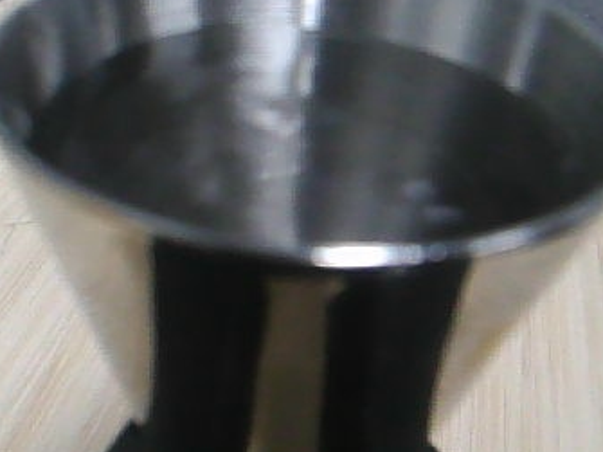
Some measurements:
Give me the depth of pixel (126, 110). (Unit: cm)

10.0 centimeters

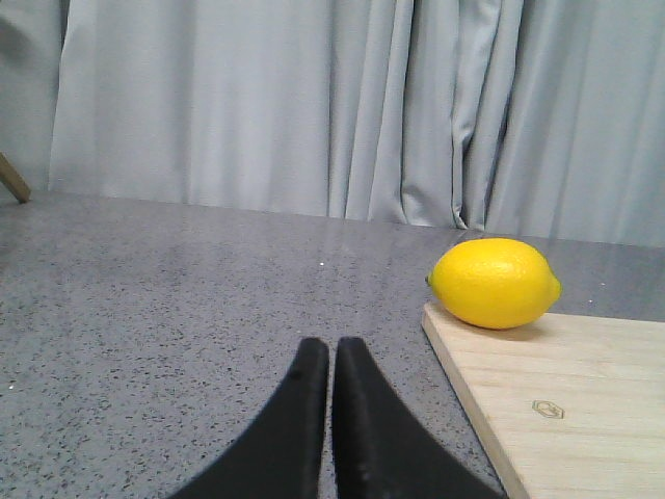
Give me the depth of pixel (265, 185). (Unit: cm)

71.0 centimeters

